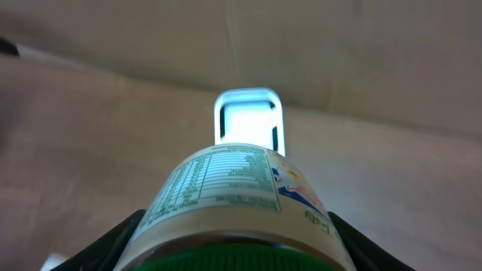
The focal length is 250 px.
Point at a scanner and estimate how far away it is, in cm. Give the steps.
Location: (248, 117)
Opposite edges: (214, 121), (282, 121)
Size in the image = 282 − 214 = 68 px
Physical size ≈ 8.8 cm
Distance from the camera = focal length × physical size / size in the image = 250 × 8.8 / 68 = 32.4 cm
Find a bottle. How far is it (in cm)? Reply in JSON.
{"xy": [234, 196], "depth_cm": 6.9}
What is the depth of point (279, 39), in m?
0.30
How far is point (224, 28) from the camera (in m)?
0.32
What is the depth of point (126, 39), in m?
0.40
